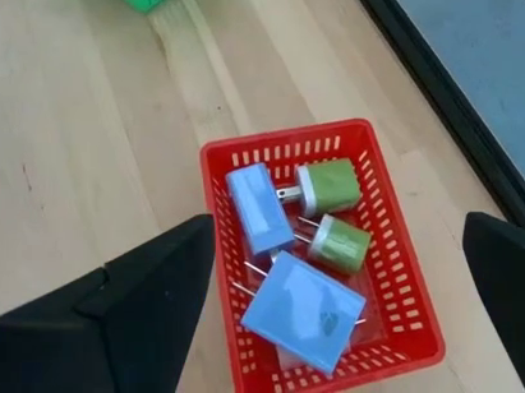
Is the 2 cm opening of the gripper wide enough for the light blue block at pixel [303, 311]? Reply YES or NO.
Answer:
NO
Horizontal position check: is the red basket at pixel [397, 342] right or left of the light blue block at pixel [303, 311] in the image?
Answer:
right
